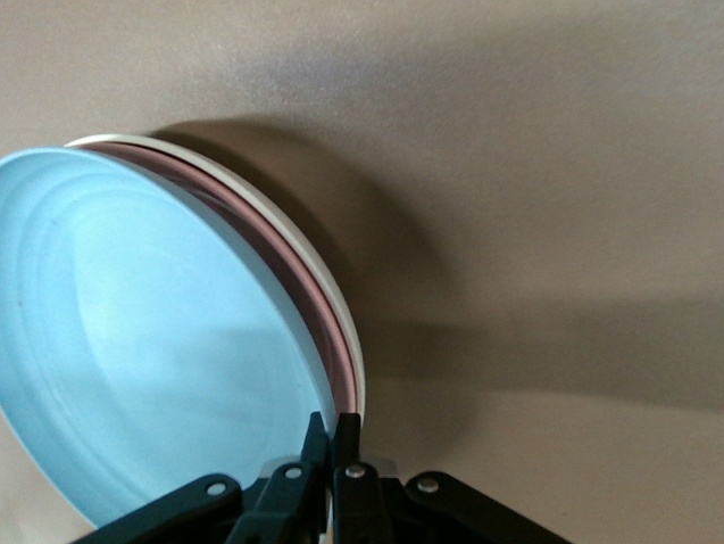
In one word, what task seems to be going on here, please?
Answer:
Grasping
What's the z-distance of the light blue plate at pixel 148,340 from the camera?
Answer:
The light blue plate at pixel 148,340 sits about 19.7cm away.
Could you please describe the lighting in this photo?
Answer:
Dim, with soft shadows
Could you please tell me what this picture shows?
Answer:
A black gripper is at the edge of a stack of light blue, pink and cream plates on a plain beige surface.
